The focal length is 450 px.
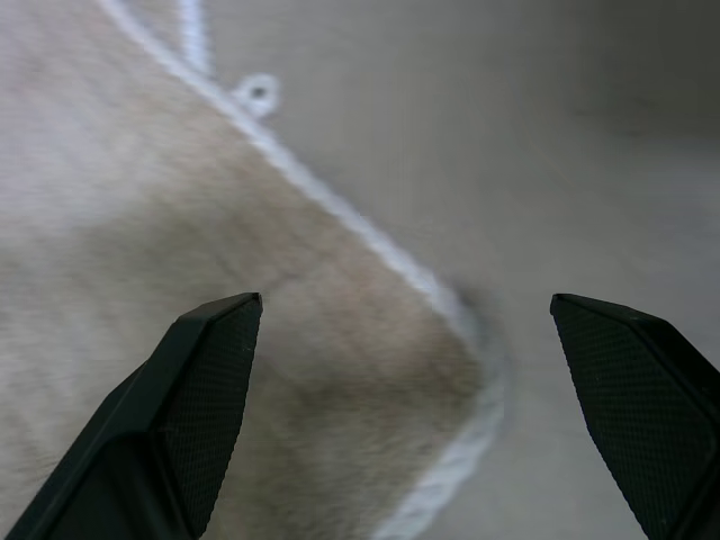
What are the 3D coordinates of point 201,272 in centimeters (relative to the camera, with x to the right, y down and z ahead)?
(-4.4, 0.0, 12.3)

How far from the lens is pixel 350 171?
0.142 m

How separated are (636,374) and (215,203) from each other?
0.370ft

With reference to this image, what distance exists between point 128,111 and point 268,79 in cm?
4.8

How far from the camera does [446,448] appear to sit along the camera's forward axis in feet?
0.353

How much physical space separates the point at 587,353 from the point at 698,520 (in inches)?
1.31

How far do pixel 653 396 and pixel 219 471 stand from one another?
7.2 centimetres

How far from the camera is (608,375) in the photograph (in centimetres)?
8.1

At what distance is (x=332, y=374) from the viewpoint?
0.113 meters

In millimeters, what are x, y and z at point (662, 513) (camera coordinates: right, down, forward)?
(46, 37, 67)

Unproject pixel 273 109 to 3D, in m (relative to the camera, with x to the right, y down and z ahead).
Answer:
(-0.030, -0.056, 0.153)

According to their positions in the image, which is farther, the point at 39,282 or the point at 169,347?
the point at 39,282

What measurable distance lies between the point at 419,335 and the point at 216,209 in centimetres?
6.9

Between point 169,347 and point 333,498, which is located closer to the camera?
point 169,347

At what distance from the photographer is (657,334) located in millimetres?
72

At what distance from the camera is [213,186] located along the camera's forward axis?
0.134 metres

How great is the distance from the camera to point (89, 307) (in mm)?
120

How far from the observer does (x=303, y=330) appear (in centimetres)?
11.8

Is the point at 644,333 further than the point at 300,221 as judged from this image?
No

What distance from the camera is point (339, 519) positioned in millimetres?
100
